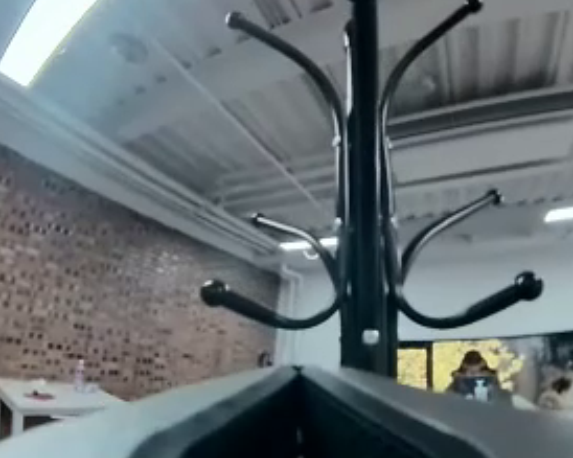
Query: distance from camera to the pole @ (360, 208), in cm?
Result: ~22 cm
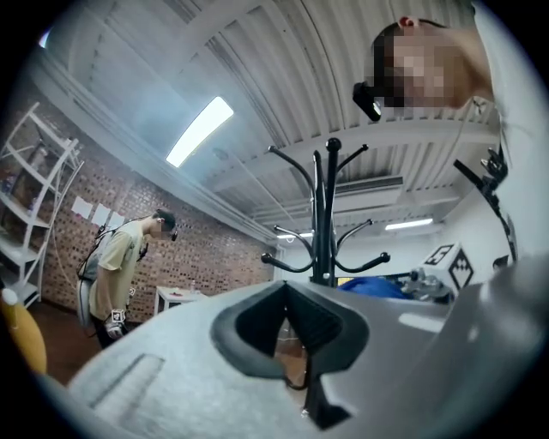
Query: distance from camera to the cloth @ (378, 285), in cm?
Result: ~12 cm
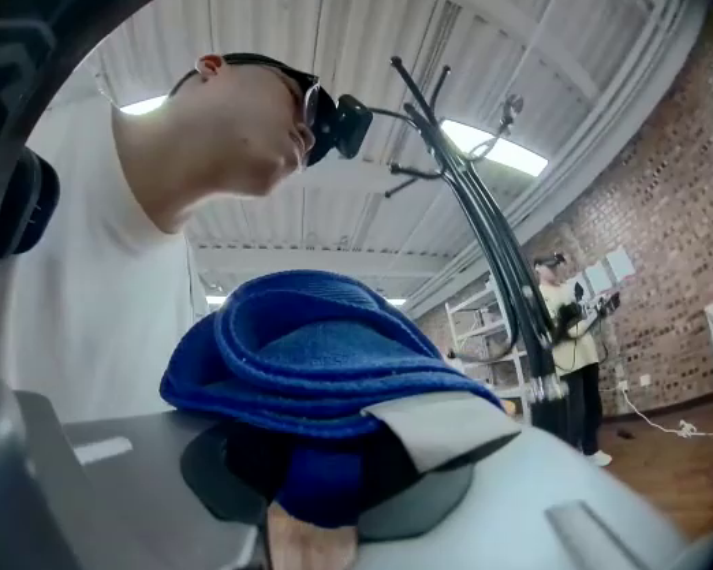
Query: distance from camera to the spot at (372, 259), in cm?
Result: ~336 cm
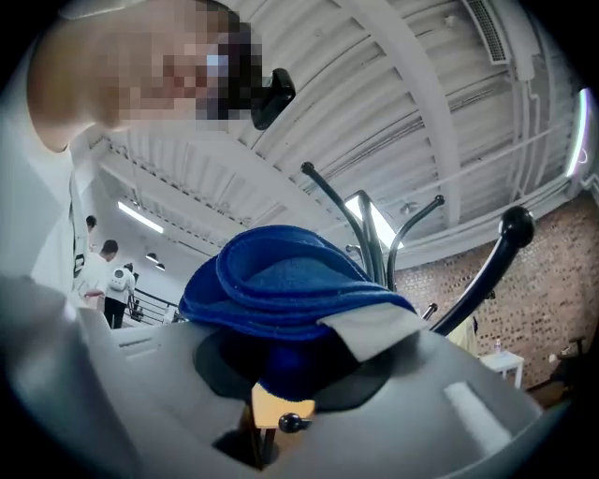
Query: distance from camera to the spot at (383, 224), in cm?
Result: ~124 cm
